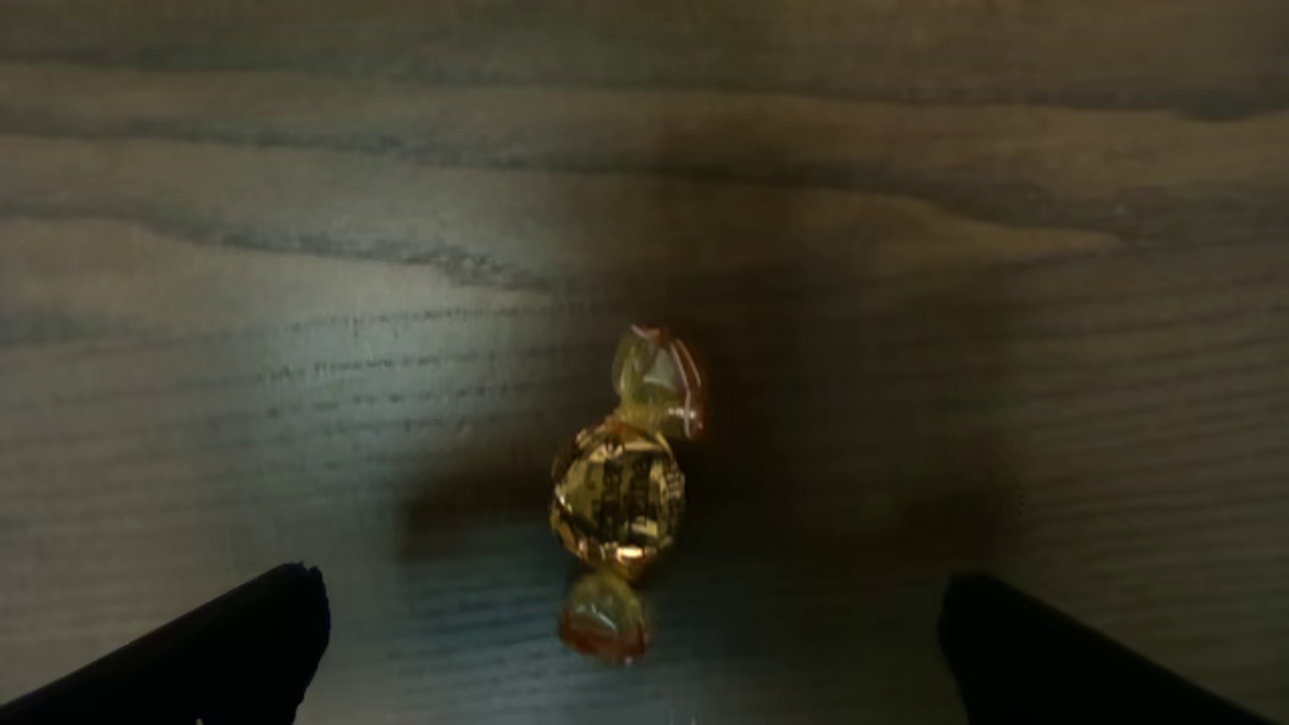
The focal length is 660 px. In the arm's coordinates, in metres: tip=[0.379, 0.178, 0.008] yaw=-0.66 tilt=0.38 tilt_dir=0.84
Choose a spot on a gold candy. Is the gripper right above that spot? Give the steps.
Gold candy: at (623, 494)
Going straight down, the gripper lands at: (642, 557)
Gap right in the image ~ -0.002 m
Gap up in the image ~ 0.010 m
Image right, in the arm's axes = (cos(yaw), sin(yaw)) = (cos(-0.66), sin(-0.66)) = (0.790, -0.613)
Image up, in the arm's axes = (-sin(yaw), cos(yaw)) = (0.613, 0.790)
Move = gap right * image right + gap up * image up = -0.002 * (0.790, -0.613) + 0.010 * (0.613, 0.790) = (0.005, 0.009) m
New position = tip + move = (0.379, 0.178) + (0.005, 0.009) = (0.384, 0.187) m
Length of the move = sqrt(0.005**2 + 0.009**2) = 0.010 m
Lined up (within 0.02 m)? 0.010 < 0.02, so yes
